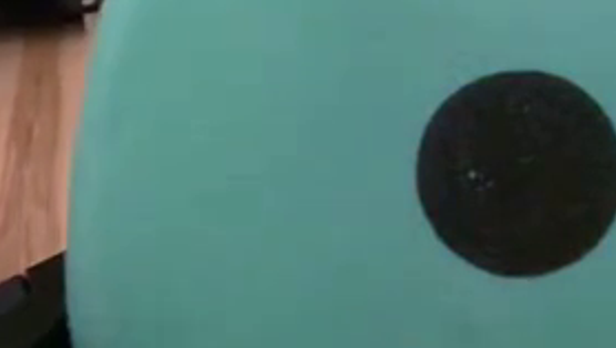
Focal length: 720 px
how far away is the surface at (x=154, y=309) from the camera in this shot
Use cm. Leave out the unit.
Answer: 6.5
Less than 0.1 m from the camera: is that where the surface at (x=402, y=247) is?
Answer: Yes.
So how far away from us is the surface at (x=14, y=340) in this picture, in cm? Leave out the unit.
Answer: 6.7
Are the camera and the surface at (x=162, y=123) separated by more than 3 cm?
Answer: Yes.
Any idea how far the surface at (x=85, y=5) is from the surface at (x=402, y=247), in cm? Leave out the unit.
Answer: 52.8
